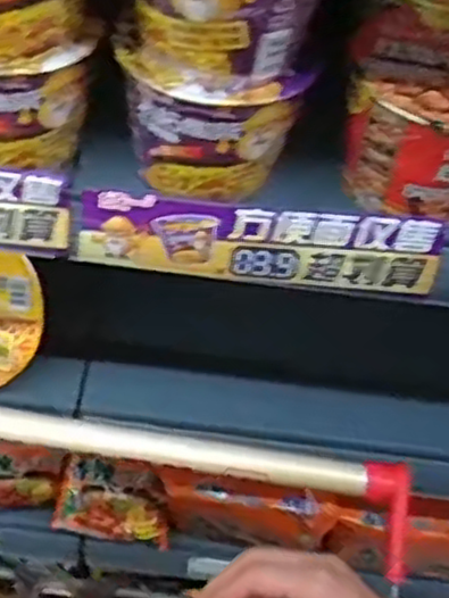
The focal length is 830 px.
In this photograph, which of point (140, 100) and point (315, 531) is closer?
point (140, 100)

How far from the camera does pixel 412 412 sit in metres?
0.846

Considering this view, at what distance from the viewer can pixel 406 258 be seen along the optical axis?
0.574m

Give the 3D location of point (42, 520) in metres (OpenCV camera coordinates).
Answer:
(-0.218, 0.262, 1.006)

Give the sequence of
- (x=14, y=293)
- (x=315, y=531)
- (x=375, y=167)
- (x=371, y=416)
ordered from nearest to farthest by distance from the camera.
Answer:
(x=375, y=167) → (x=14, y=293) → (x=371, y=416) → (x=315, y=531)

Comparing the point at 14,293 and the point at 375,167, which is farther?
the point at 14,293

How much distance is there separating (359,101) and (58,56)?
0.192 m

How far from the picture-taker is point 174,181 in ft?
1.827

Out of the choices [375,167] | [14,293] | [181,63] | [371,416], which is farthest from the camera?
[371,416]

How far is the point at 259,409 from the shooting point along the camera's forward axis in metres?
0.809

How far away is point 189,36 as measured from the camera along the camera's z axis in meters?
0.462

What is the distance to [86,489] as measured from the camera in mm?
973

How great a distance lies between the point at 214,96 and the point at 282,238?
0.406 ft

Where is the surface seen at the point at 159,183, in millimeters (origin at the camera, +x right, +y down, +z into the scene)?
(-45, -80, 565)

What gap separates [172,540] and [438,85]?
2.298ft

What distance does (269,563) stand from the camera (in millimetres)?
528

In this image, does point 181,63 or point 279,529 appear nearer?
point 181,63

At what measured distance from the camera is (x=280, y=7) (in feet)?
1.456

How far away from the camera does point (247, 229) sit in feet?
1.850

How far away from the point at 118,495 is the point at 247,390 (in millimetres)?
245

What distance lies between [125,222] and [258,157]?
10.4cm

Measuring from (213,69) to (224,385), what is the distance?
411 mm

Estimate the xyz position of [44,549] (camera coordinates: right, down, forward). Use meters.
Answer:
(-0.220, 0.305, 1.035)
